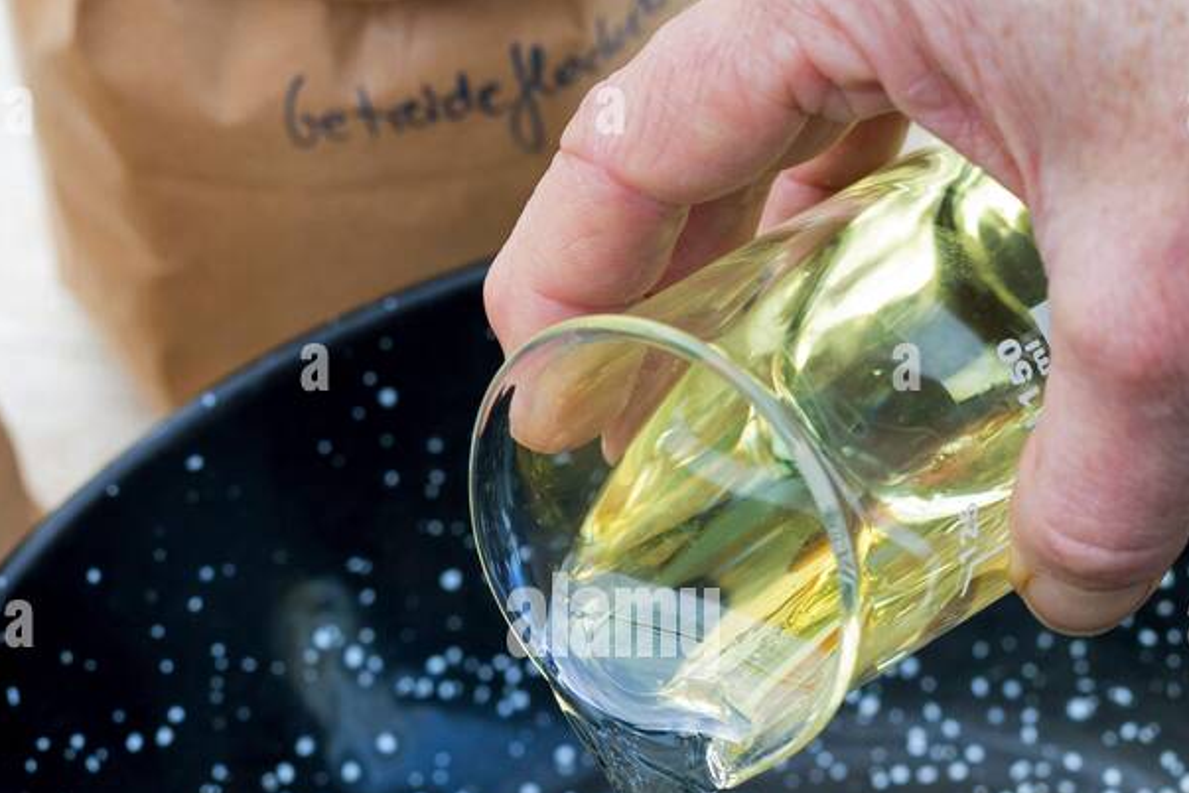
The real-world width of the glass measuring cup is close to 0.05 metres.
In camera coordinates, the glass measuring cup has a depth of 0.50 metres.
